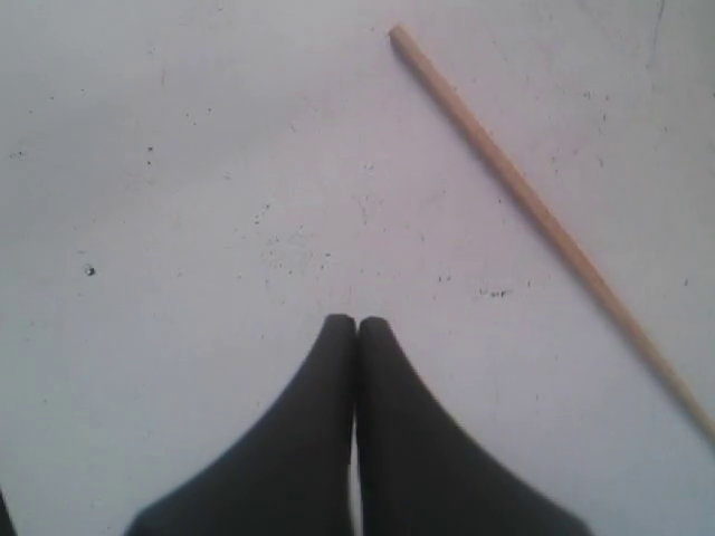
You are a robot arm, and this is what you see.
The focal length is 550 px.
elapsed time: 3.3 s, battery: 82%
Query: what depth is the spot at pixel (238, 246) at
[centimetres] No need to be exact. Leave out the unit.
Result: 26
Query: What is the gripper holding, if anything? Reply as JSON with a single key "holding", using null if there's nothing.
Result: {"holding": null}
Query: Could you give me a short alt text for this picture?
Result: Dark gripper above a speckled pale surface with a thin wooden stick
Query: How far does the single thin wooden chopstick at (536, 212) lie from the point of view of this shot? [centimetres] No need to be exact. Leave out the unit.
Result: 24
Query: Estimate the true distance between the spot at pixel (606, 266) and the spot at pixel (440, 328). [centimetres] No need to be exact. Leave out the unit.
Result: 8
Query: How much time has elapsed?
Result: 3.3 s
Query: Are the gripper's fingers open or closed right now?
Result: The gripper looks closed, with its two fingers together.
